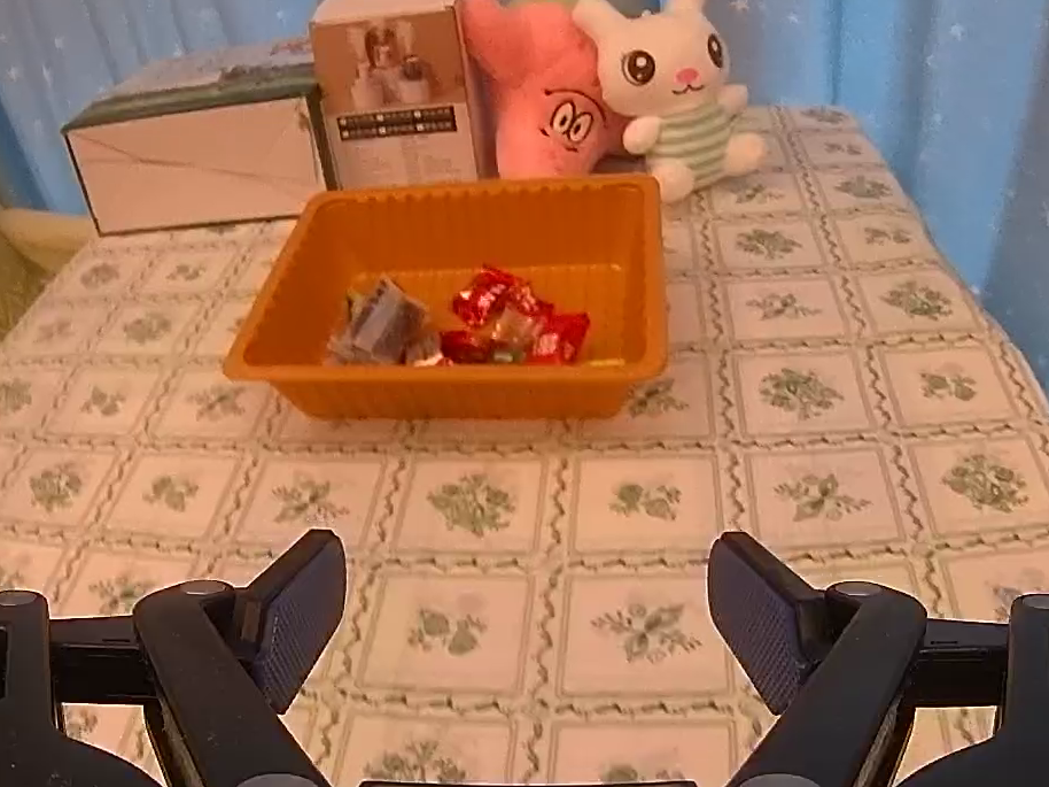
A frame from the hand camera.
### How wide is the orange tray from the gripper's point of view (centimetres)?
27.4

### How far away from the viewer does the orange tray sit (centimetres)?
65.0

